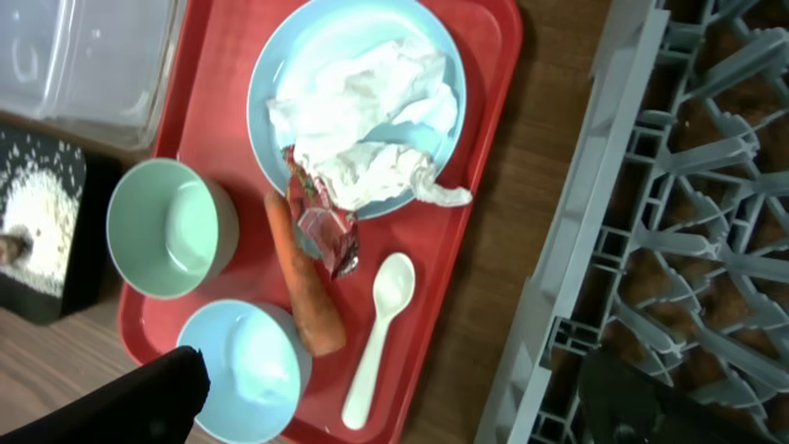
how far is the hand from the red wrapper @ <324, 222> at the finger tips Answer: Approx. 22.6 cm
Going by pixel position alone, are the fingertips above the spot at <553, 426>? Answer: Yes
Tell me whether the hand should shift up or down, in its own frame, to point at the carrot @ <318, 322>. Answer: Down
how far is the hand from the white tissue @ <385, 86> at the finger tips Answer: Approx. 23.8 cm
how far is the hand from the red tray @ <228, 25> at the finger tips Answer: Approx. 38.1 cm
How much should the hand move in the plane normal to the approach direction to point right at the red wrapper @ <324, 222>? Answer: Left by 5.2 cm, then down by 6.0 cm
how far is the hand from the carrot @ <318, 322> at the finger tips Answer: Approx. 23.0 cm
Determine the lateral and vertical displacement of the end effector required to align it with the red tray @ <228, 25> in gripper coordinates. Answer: Left by 15.3 cm, then up by 8.4 cm
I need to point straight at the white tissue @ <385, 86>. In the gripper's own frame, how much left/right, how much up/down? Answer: Left by 0.5 cm, then up by 3.9 cm
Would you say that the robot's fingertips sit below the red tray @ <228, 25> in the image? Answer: Yes
